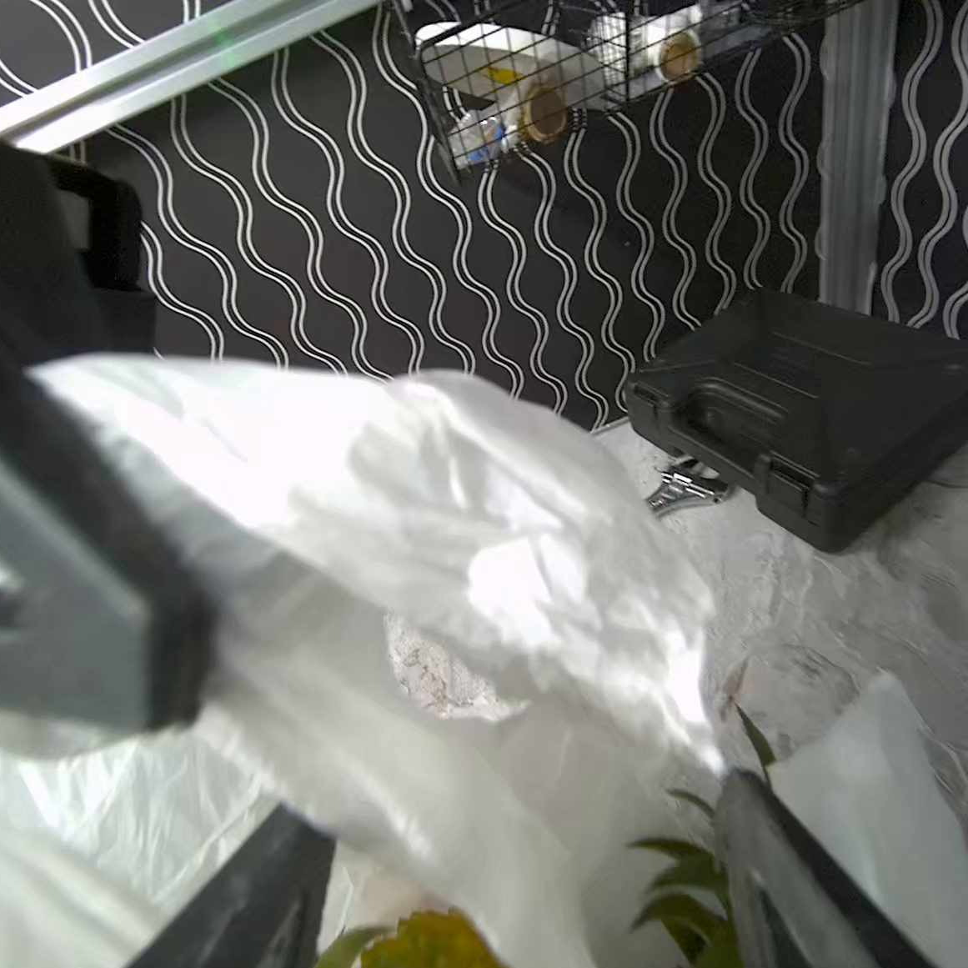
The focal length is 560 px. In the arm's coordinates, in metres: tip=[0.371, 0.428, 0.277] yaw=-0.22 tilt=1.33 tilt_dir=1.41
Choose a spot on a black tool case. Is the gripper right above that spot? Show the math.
Black tool case: pixel (818, 401)
Where the gripper would land: (536, 810)
Gap right in the picture ≈ 0.176 m
Gap up in the picture ≈ 0.330 m
Picture right, in the arm's axes = (cos(yaw), sin(yaw)) = (cos(-0.22), sin(-0.22)) = (0.976, -0.218)
Picture up, in the arm's axes = (-sin(yaw), cos(yaw)) = (0.218, 0.976)
Move = gap right * picture right + gap up * picture up = 0.176 * (0.976, -0.218) + 0.330 * (0.218, 0.976) = (0.244, 0.284) m
Goal = tip + move = (0.371, 0.428) + (0.244, 0.284) = (0.615, 0.712) m
Distance to move = sqrt(0.244^2 + 0.284^2) = 0.374 m
Lined up (within 0.02 m)? 0.374 >= 0.02, so no
